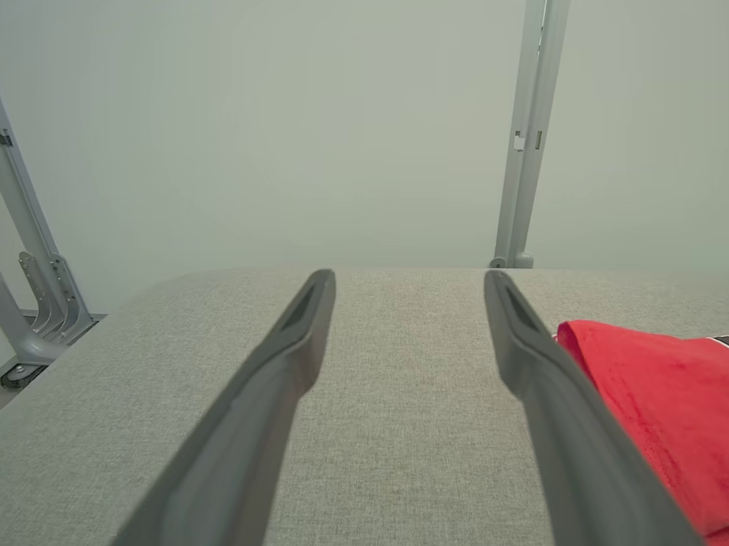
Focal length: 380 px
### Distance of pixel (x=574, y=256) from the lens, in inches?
About 30.8 in

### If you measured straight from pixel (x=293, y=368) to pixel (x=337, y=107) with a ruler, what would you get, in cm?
About 67.1 cm

